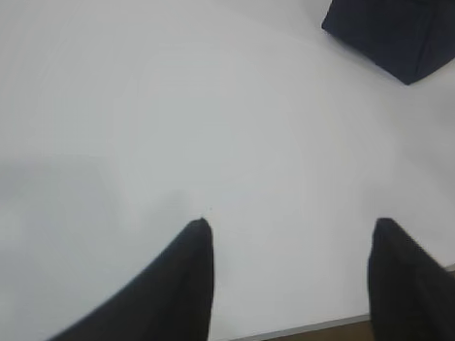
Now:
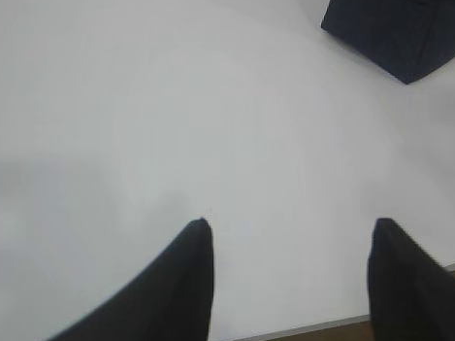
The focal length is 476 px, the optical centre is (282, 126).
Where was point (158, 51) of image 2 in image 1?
[159, 52]
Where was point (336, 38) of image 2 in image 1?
[337, 39]
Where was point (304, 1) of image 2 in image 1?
[304, 2]
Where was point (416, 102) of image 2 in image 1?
[416, 102]
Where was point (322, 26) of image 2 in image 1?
[323, 27]
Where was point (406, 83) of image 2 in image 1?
[407, 83]
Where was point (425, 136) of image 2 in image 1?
[425, 136]
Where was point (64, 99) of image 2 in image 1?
[65, 100]
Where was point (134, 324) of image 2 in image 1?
on the gripper
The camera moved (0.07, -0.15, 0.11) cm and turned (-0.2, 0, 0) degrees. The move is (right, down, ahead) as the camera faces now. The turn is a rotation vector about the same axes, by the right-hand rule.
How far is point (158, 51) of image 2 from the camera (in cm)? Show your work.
In image 1: (159, 52)
Lens distortion: small
With the camera's turn undone = (159, 52) rotated by (0.2, 0, 0) degrees = (159, 50)
Parallax in x = 159 - 158 = 1 px, too small to triangulate
Depth ≈ 53.6 cm
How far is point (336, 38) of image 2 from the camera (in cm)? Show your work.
In image 1: (337, 39)
Lens distortion: small
With the camera's turn undone = (337, 39) rotated by (0.2, 0, 0) degrees = (337, 37)
Parallax in x = 337 - 336 = 1 px, too small to triangulate
Depth ≈ 55.6 cm
